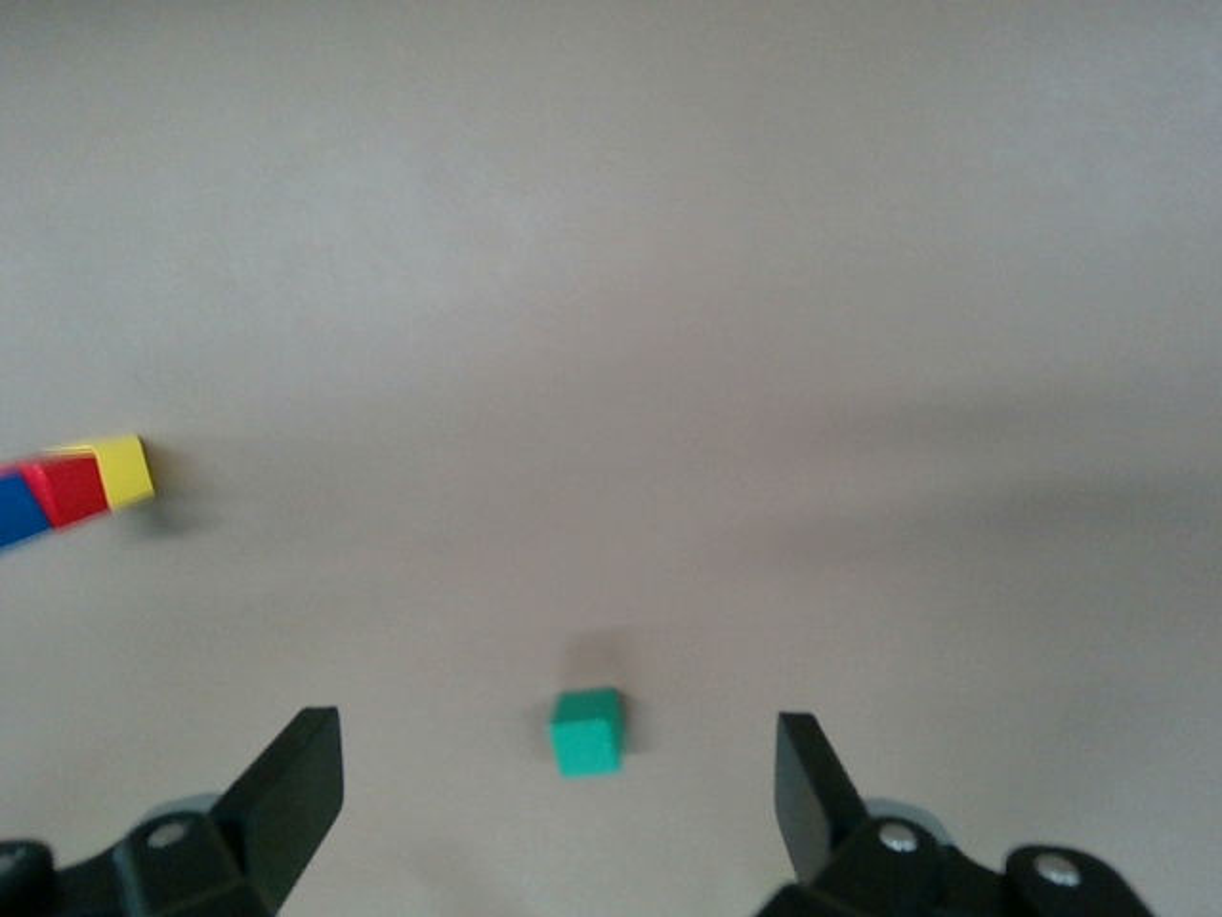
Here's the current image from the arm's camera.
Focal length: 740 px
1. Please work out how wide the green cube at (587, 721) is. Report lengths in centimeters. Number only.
5.6
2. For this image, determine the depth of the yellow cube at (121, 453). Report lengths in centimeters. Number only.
58.5
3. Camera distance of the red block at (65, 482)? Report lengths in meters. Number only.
0.532
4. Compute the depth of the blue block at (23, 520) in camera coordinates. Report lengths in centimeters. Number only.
50.7
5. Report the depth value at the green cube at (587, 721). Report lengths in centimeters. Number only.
57.8
